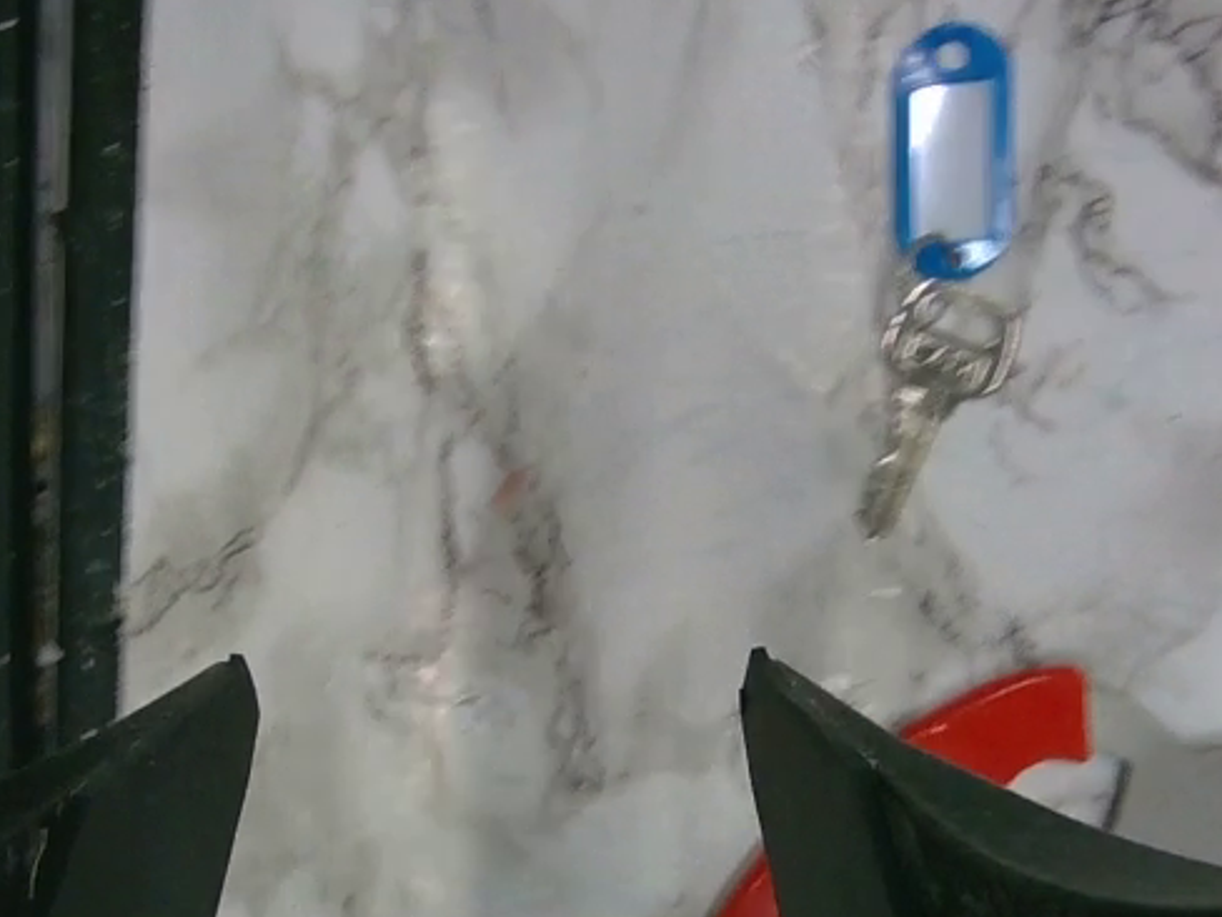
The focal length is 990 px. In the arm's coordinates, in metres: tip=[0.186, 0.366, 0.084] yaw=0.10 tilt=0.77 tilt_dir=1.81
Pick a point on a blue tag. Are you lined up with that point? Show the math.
Blue tag: pixel (950, 73)
Where the gripper would land, going straight down: (552, 608)
Offset right in the picture ≈ 0.080 m
Offset up in the picture ≈ 0.109 m
Picture right, in the arm's axes = (cos(yaw), sin(yaw)) = (cos(0.10), sin(0.10)) = (0.995, 0.100)
Picture up, in the arm's axes = (-sin(yaw), cos(yaw)) = (-0.100, 0.995)
Move = offset right * picture right + offset up * picture up = 0.080 * (0.995, 0.100) + 0.109 * (-0.100, 0.995) = (0.069, 0.116) m
Goal = tip + move = (0.186, 0.366) + (0.069, 0.116) = (0.255, 0.482) m
Length of the move = sqrt(0.069^2 + 0.116^2) = 0.135 m
Lined up (within 0.02 m)? 0.135 >= 0.02, so no
